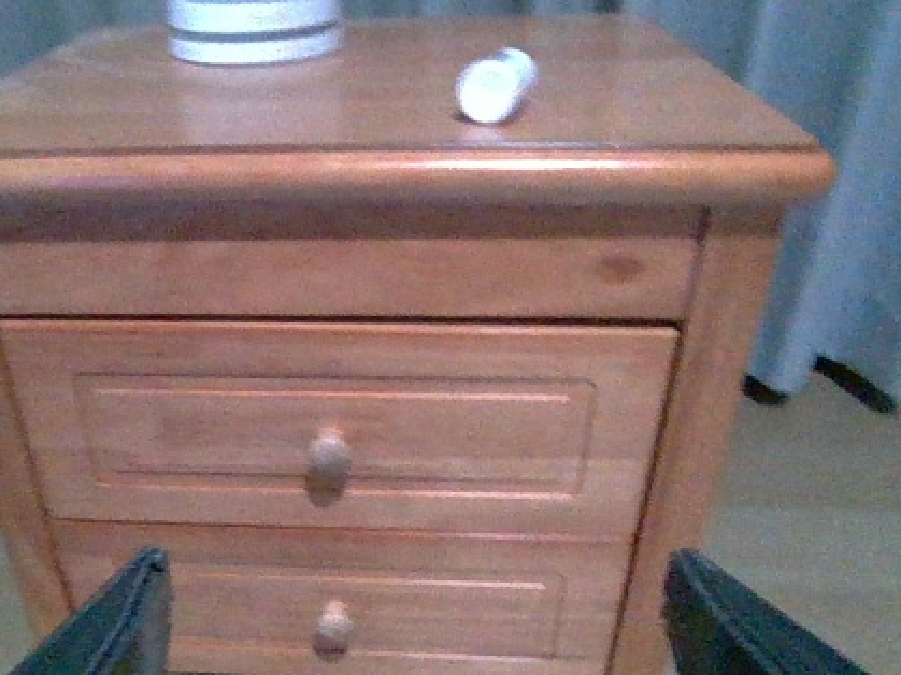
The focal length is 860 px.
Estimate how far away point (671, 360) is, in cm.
47.7
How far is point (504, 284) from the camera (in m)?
0.46
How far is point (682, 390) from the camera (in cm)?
48.0
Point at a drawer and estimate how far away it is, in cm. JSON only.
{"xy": [218, 422], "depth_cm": 51.3}
